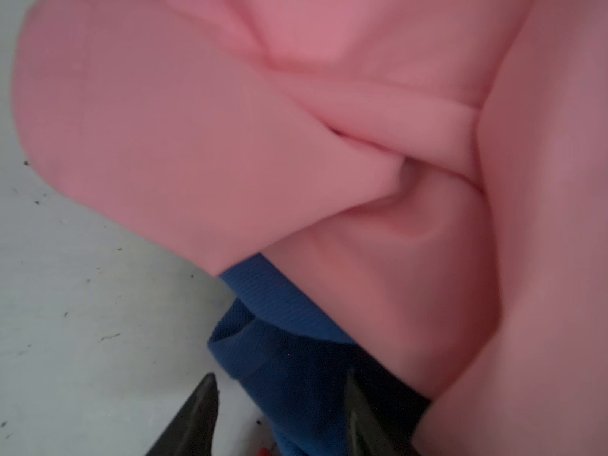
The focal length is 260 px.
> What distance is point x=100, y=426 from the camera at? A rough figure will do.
It's about 4 inches away.
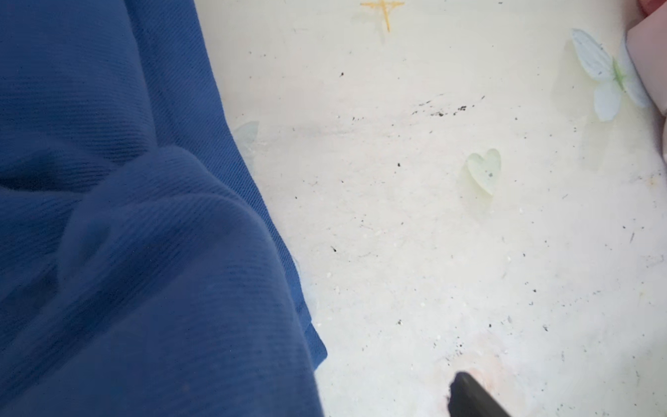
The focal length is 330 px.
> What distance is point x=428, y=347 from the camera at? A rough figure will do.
It's about 9 inches away.
